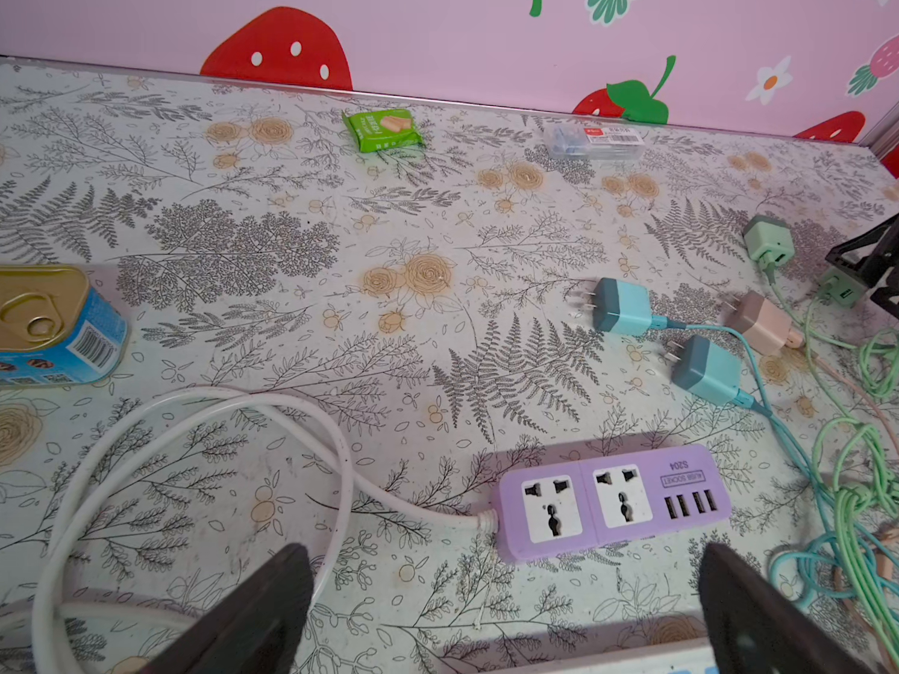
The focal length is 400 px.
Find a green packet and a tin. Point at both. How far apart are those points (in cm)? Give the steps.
Green packet: at (381, 128), depth ~ 41.4 cm
Tin: at (29, 324), depth ~ 22.5 cm
Offset across the image ~ 23.5 cm
Depth offset = 41.4 - 22.5 = 18.9 cm
Total distance = sqrt(offset across the image**2 + depth offset**2) = sqrt(23.5**2 + 18.9**2) = 30.2 cm
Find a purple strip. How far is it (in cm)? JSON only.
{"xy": [613, 496], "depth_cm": 26.4}
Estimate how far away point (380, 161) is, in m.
0.414
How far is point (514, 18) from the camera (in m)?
0.462
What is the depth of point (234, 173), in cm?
36.8
